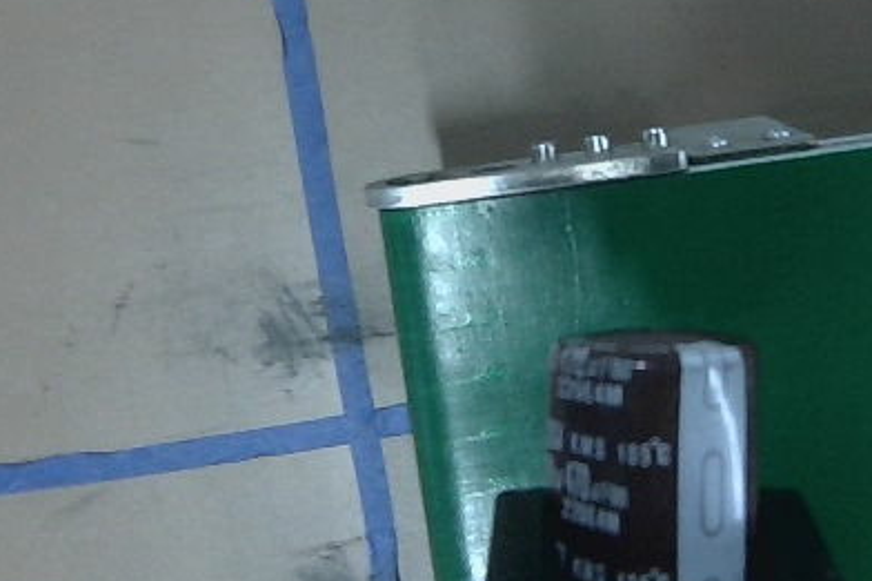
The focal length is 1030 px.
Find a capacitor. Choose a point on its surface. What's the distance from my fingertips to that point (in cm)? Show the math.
Where the fingertips would meet: pixel (646, 553), depth ≈ 16.0 cm
Capacitor: pixel (652, 408), depth ≈ 13.6 cm
Ahead = object depth − fingertip depth = 13.6 − 16.0 = -2.4 cm
Right of the fingertips ≈ -0.1 cm
Down from the fingertips ≈ -2.8 cm
Total distance = √(ahead² + right² + down²) = √((-2.4)² + (-0.1)² + (-2.8)²) = 3.7 cm
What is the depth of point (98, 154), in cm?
33.0
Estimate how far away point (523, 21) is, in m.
0.326
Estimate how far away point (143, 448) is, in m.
0.342
